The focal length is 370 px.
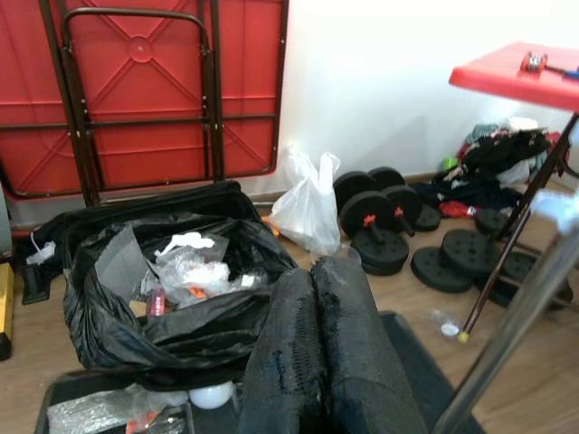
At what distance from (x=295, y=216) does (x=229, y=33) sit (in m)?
0.624

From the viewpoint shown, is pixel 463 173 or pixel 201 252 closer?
pixel 201 252

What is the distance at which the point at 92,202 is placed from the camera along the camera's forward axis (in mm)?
1123

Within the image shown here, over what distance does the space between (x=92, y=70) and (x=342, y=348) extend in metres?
1.159

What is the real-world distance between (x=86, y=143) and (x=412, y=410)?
46.49 inches

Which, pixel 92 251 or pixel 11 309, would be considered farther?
pixel 11 309

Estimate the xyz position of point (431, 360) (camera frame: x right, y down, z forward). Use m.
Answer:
(0.371, 0.388, 0.993)

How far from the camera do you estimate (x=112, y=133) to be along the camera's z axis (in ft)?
3.594

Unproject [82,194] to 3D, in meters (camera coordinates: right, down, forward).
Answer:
(-0.655, -0.069, 1.138)

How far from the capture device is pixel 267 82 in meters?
1.201

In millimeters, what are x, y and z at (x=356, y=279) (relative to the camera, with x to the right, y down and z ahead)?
(14, 14, 84)

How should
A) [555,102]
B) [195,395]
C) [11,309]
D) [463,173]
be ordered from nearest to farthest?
[555,102], [195,395], [11,309], [463,173]

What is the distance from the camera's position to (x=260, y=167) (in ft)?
4.452

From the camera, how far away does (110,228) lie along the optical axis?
91.2 cm

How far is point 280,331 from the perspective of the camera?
7.3 cm

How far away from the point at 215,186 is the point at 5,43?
608 mm

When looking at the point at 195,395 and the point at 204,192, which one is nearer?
the point at 195,395

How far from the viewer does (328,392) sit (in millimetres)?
62

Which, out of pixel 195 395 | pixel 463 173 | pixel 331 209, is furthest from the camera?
pixel 463 173

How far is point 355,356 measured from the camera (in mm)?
64

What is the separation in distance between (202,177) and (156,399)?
71.3 centimetres

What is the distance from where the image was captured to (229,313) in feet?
2.619

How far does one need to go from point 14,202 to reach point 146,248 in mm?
546
